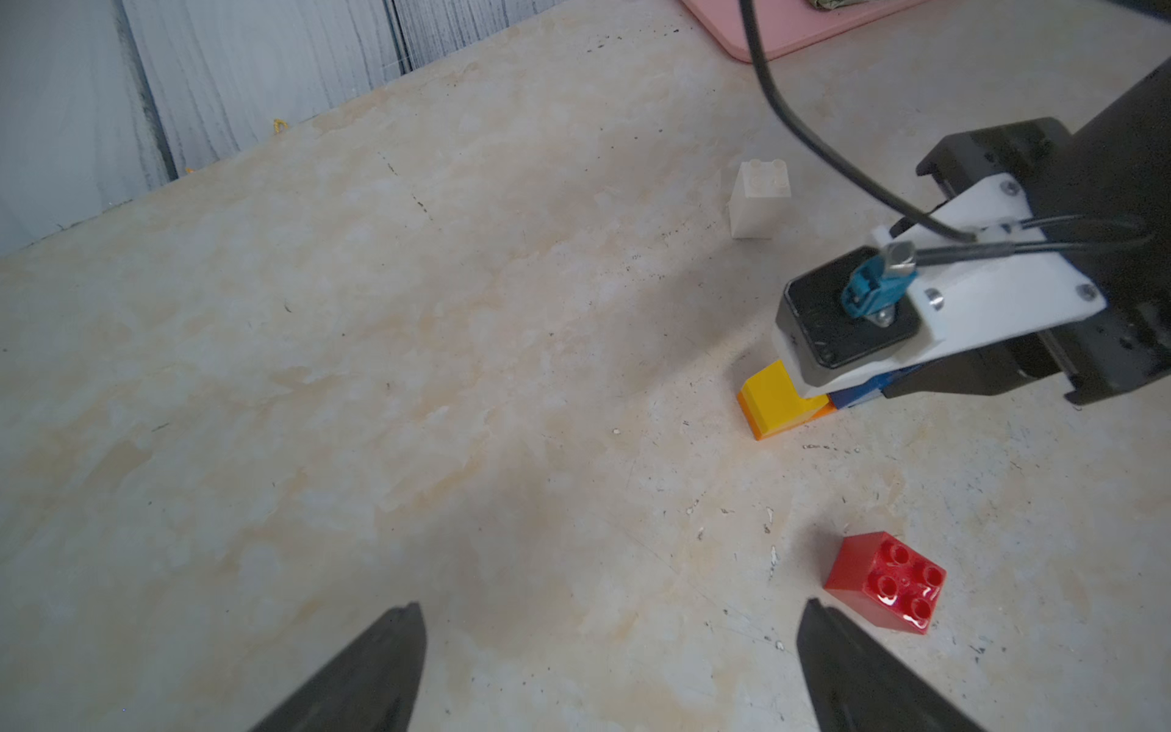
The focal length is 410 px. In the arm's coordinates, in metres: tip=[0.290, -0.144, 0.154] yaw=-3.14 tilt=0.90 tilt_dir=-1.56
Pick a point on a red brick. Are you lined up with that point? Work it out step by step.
Red brick: pixel (887, 580)
Spot straight below the gripper: (601, 594)
Gap right in the picture: about 0.136 m
Gap up in the picture: about 0.007 m
Picture right, in the arm's axes = (cos(yaw), sin(yaw)) = (cos(-3.14), sin(-3.14)) = (-1.000, -0.002)
Picture up, in the arm's axes = (-sin(yaw), cos(yaw)) = (0.002, -1.000)
Move = gap right * picture right + gap up * picture up = 0.136 * (-1.000, -0.002) + 0.007 * (0.002, -1.000) = (-0.136, -0.007) m
Target = tip + move = (0.290, -0.144) + (-0.136, -0.007) = (0.154, -0.151) m
Distance to move = sqrt((-0.136)^2 + (-0.007)^2) = 0.136 m
Lined up (within 0.02 m)? 0.136 >= 0.02, so no
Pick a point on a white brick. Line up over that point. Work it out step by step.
White brick: pixel (758, 199)
Spot straight below the gripper: (601, 594)
Gap right in the picture: about 0.109 m
Gap up in the picture: about 0.227 m
Picture right, in the arm's axes = (cos(yaw), sin(yaw)) = (cos(-3.14), sin(-3.14)) = (-1.000, -0.002)
Picture up, in the arm's axes = (-sin(yaw), cos(yaw)) = (0.002, -1.000)
Move = gap right * picture right + gap up * picture up = 0.109 * (-1.000, -0.002) + 0.227 * (0.002, -1.000) = (-0.109, -0.227) m
Target = tip + move = (0.290, -0.144) + (-0.109, -0.227) = (0.181, -0.371) m
Distance to move = sqrt((-0.109)^2 + (-0.227)^2) = 0.252 m
Lined up before moving (within 0.02 m)? 0.252 >= 0.02, so no
